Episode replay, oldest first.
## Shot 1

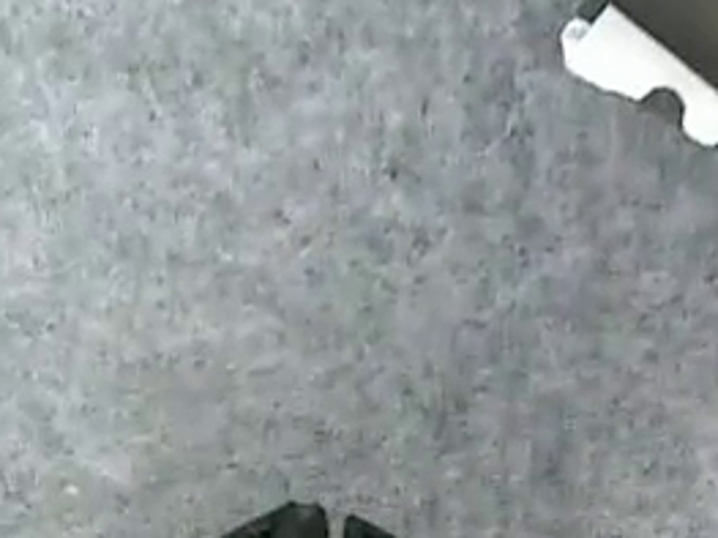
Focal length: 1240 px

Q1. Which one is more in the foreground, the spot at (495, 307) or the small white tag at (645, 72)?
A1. the small white tag at (645, 72)

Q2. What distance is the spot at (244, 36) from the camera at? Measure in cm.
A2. 19 cm

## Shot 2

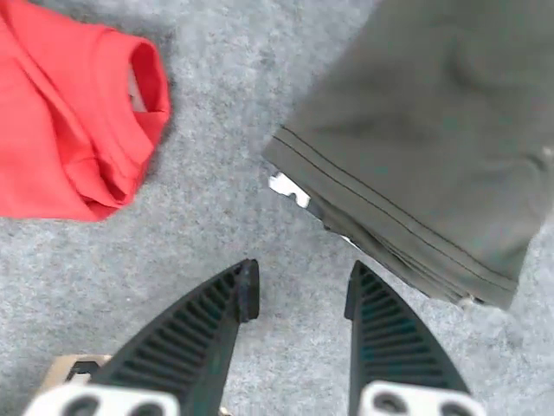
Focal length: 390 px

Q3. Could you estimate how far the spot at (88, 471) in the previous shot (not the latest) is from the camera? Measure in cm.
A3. 23 cm

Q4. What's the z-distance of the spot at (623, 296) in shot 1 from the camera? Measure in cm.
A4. 20 cm

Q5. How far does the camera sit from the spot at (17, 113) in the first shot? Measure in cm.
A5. 20 cm

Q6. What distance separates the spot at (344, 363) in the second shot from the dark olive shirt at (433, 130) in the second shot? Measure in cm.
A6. 17 cm

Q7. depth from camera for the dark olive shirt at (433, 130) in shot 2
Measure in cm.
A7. 20 cm

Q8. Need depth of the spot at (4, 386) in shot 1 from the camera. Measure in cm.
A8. 22 cm

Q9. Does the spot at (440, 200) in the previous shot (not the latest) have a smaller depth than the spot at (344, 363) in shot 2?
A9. yes

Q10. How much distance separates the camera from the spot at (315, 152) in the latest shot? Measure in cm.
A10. 20 cm

